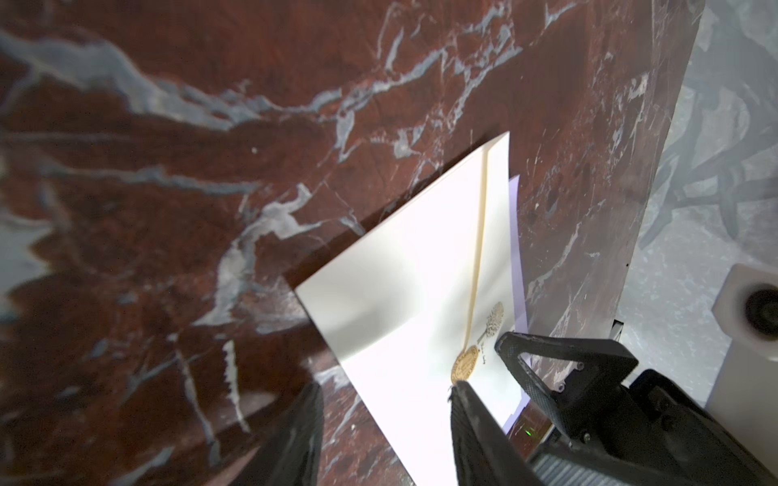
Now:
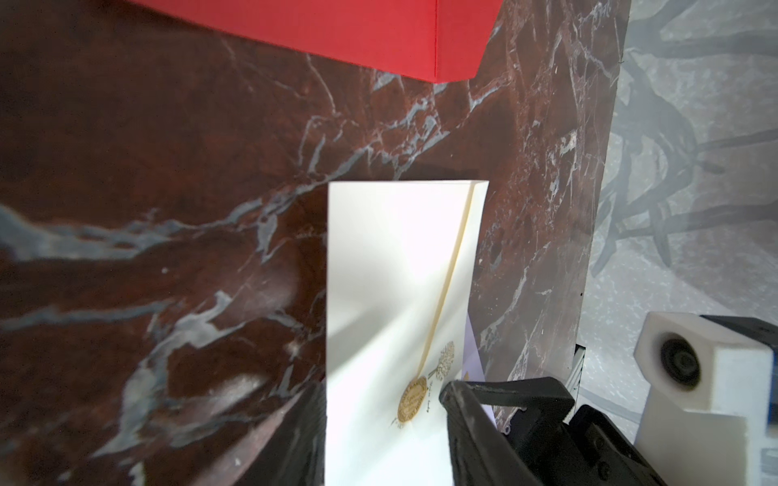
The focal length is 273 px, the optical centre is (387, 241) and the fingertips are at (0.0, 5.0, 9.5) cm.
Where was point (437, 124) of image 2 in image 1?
[511, 36]
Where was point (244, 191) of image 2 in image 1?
[326, 78]
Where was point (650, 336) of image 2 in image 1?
[735, 289]
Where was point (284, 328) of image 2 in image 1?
[355, 236]
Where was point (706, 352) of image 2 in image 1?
out of view
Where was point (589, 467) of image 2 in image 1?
[651, 421]
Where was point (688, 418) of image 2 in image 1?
[771, 367]
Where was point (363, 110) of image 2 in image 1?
[441, 5]
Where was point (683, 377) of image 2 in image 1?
[769, 328]
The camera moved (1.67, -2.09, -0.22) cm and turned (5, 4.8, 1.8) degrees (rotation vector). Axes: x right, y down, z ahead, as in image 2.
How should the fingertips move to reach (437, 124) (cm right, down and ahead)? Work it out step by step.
Same point in image 1: (511, 36)
Lens distortion: small
Corrected for the turn = (511, 36) rotated by (-5, -4.8, -1.8) degrees = (473, 74)
Disparity in y = 74 − 124 = -50 px
Pixels from centre = 74 − 241 = -167 px
Depth = (focal length × move down − pixels from centre × move ahead) / disparity = (273 × (-2.09) − (-167) × (-0.22)) / (-50) = (-570.57 − 36.74) / (-50) = -607.31 / (-50) = 12.1 cm
Right of the camera ≈ 2.3 cm
Down from the camera ≈ -4.9 cm
From the fingertips = (right, down, depth) − fingertips = (2.3, -4.9, 12.1) − (0.0, 5.0, 9.5) = (2.3, -9.9, 2.6) cm
Would the fingertips close on that exact spot? no
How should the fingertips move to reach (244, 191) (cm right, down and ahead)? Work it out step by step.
Same point in image 1: (326, 78)
Lens distortion: small
Corrected for the turn = (326, 78) rotated by (-5, -4.8, -1.8) degrees = (300, 108)
Disparity in y = 108 − 191 = -83 px
Pixels from centre = 108 − 241 = -133 px
Depth = (focal length × move down − pixels from centre × move ahead) / disparity = (273 × (-2.09) − (-133) × (-0.22)) / (-83) = (-570.57 − 29.26) / (-83) = -599.83 / (-83) = 7.2 cm
Right of the camera = (x − centre x) × depth / focal length = (244 − 387) × 7.2 / 273 = -3.8 cm
Down from the camera = (y − centre y) × depth / focal length = (191 − 241) × 7.2 / 273 = -1.3 cm
From the fingertips = (right, down, depth) − fingertips = (-3.8, -1.3, 7.2) − (0.0, 5.0, 9.5) = (-3.8, -6.3, -2.3) cm
Would the fingertips close on that exact spot? no
